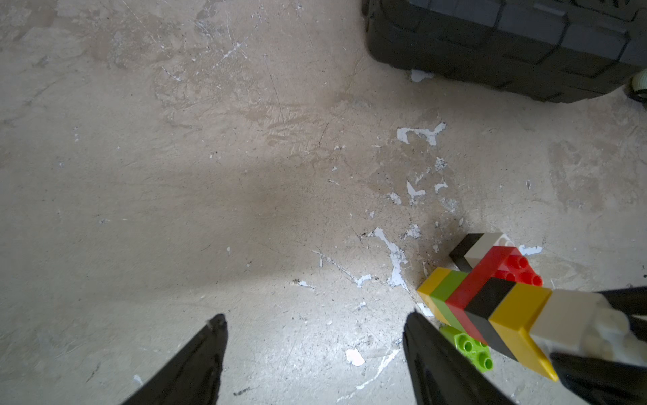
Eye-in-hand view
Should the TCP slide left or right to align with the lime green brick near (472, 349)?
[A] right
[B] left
A
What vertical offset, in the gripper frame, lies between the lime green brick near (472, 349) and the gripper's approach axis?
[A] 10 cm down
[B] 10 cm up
A
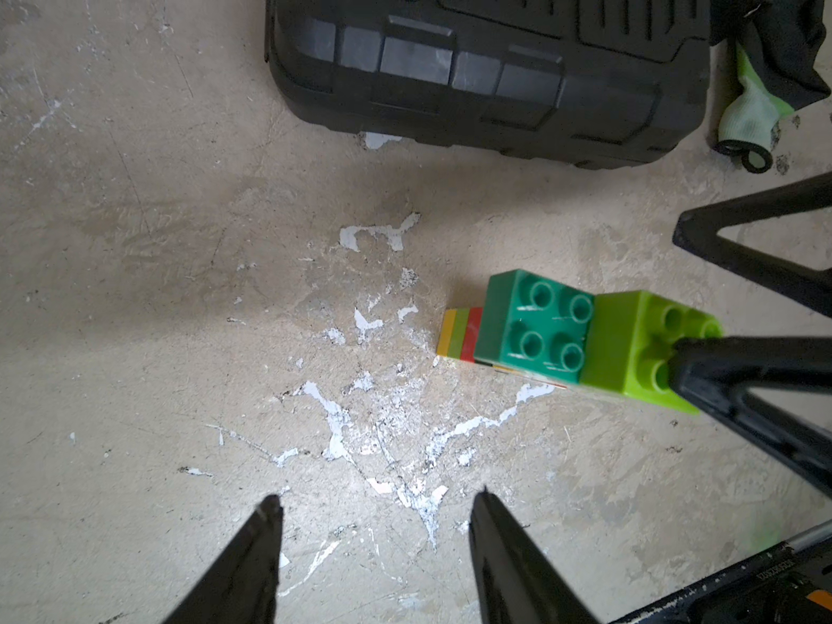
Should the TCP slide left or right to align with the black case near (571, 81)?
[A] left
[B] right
B
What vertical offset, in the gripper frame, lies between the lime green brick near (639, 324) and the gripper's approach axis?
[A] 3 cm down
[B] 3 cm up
B
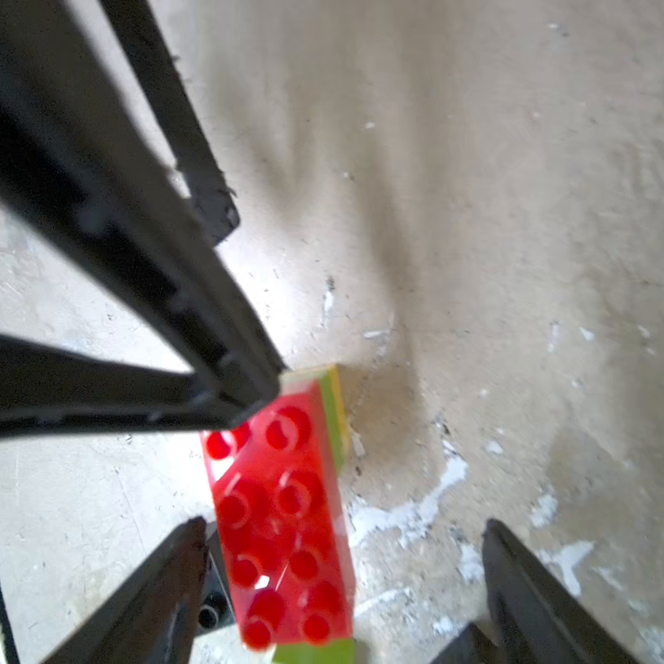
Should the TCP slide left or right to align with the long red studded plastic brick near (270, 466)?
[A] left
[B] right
A
